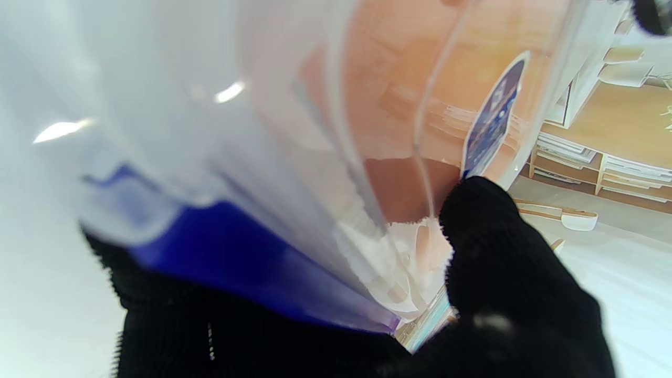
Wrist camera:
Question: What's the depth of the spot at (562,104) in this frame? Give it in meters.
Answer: 0.623 m or so.

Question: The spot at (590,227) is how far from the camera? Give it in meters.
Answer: It's about 0.520 m away.

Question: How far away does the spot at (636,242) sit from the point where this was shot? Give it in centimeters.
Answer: 47.1 cm or so.

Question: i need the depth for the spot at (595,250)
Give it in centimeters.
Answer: 49.0 cm.

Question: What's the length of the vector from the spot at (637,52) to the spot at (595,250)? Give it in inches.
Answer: It's about 17.9 in.

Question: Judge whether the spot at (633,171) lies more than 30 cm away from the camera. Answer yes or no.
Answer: Yes

